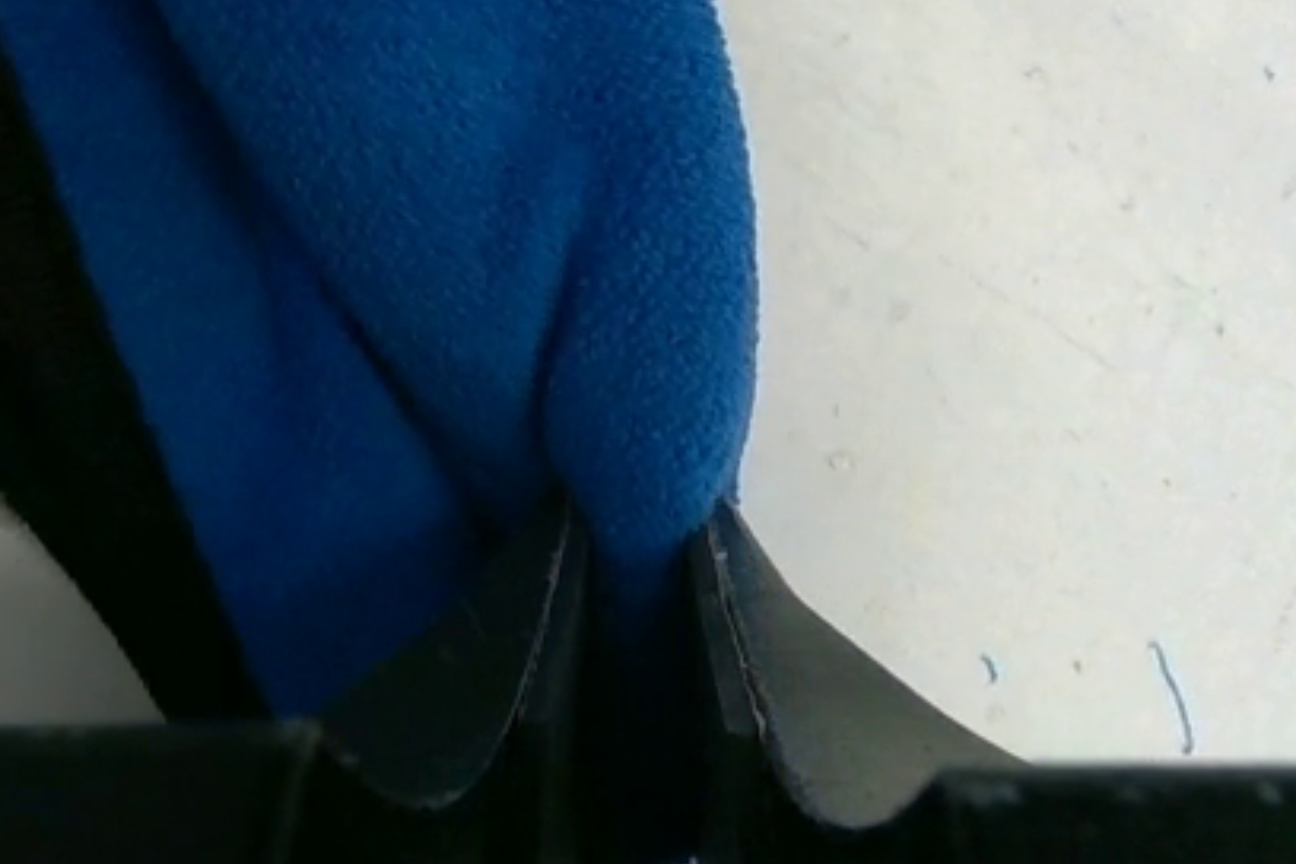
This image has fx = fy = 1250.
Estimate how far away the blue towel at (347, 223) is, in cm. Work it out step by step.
Actual size ≈ 7.3 cm
Endpoints: (113, 321), (726, 67)
Size in pixels = sqrt((726 - 113)^2 + (321 - 67)^2) = 664 px
Depth = focal length * actual size / size in pixels = 1250 * 7.3 / 664 = 13.7 cm
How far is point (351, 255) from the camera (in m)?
0.13
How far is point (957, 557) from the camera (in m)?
0.20
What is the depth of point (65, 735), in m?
0.04
